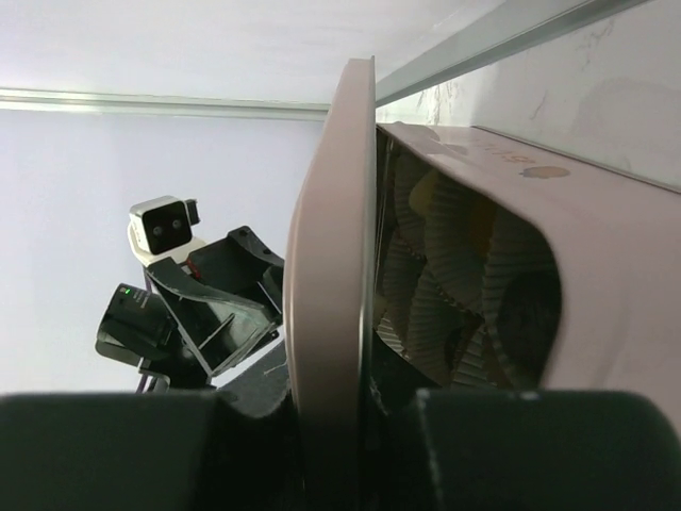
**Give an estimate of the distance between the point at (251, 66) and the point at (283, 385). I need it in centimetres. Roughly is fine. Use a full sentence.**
Measured in 3D, the distance from the point at (251, 66) to the point at (283, 385) is 45 cm.

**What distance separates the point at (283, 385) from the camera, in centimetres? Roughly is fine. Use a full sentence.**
The point at (283, 385) lies at roughly 8 cm from the camera.

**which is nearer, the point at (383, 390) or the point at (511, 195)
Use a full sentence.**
In this photo, of the point at (383, 390) and the point at (511, 195), the one closer to the camera is the point at (383, 390).

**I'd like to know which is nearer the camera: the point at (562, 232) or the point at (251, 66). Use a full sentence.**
From the camera's viewpoint, the closer of the point at (562, 232) and the point at (251, 66) is the point at (562, 232).

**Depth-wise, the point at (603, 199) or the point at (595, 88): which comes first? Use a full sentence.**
Of the point at (603, 199) and the point at (595, 88), the lower depth value goes to the point at (603, 199).

